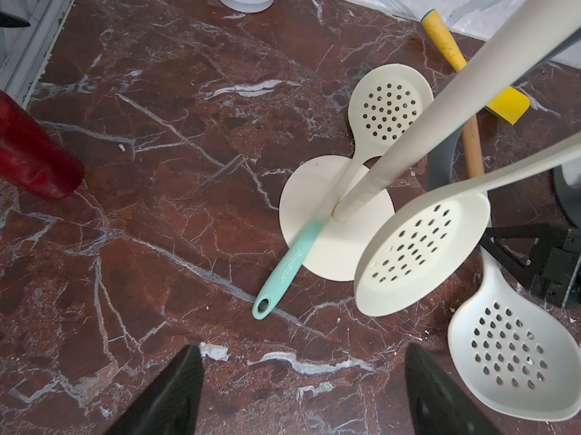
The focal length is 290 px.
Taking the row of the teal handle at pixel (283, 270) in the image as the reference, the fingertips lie below it.
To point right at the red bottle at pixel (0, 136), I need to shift 21.1 centimetres left and 3.3 centimetres up.
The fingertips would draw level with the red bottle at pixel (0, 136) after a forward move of 13.3 centimetres.
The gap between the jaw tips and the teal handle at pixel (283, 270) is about 19.4 centimetres.
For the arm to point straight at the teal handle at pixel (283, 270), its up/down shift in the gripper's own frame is 10.3 centimetres down.
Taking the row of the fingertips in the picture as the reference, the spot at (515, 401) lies below it.
